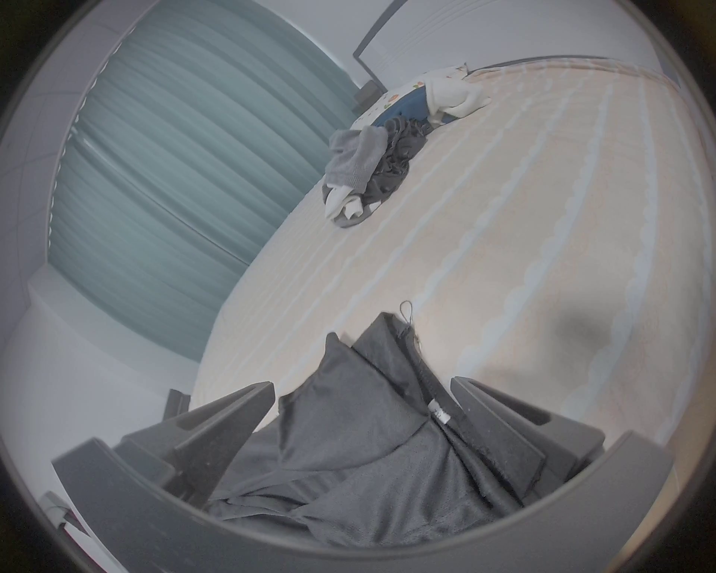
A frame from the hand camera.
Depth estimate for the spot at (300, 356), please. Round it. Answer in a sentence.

The spot at (300, 356) sits 27 centimeters from the camera.

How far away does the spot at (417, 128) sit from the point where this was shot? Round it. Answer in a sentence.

The camera is separated from the spot at (417, 128) by 37 centimeters.

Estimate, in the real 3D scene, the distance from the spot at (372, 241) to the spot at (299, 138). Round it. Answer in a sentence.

The straight-line distance between the spot at (372, 241) and the spot at (299, 138) is 145 centimeters.

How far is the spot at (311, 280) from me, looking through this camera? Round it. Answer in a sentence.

The depth at the spot at (311, 280) is 38 centimeters.

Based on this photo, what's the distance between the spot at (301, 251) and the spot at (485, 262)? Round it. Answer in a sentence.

distance from the spot at (301, 251) to the spot at (485, 262) is roughly 47 centimeters

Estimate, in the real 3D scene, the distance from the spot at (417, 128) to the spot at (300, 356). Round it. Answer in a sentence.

The Euclidean distance from the spot at (417, 128) to the spot at (300, 356) measures 54 centimeters.

